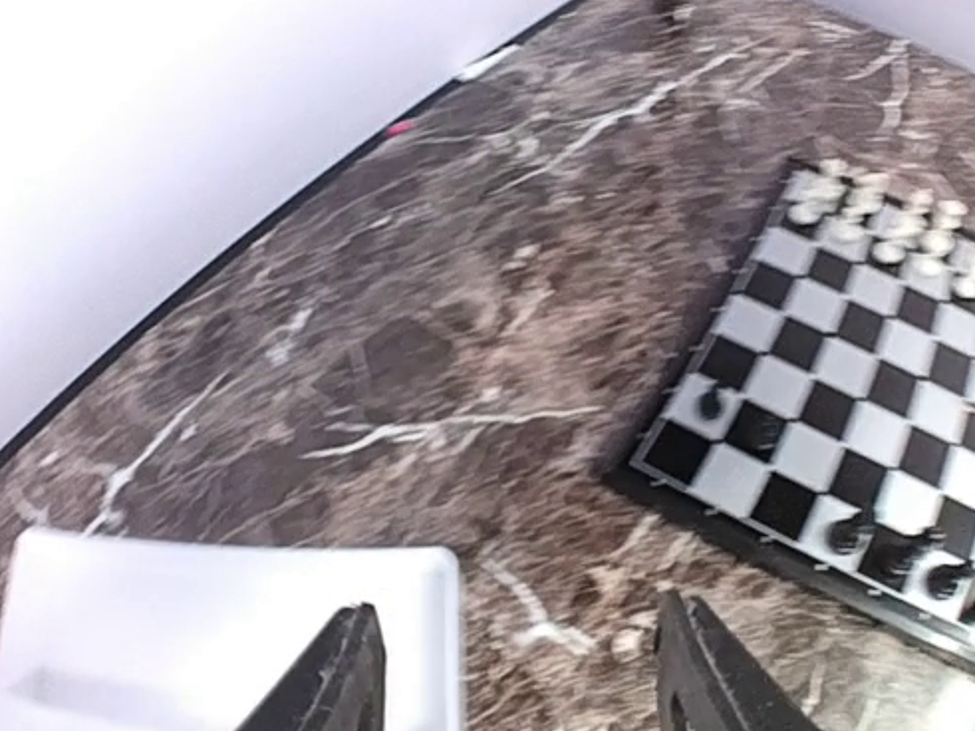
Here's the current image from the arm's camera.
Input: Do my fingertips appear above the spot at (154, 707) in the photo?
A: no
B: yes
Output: B
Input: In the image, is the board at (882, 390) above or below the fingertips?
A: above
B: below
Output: A
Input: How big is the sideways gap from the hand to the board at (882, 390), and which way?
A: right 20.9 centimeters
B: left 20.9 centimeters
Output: A
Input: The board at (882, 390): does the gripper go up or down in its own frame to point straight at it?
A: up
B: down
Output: B
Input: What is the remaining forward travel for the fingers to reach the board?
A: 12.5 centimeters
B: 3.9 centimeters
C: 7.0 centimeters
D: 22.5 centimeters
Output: D
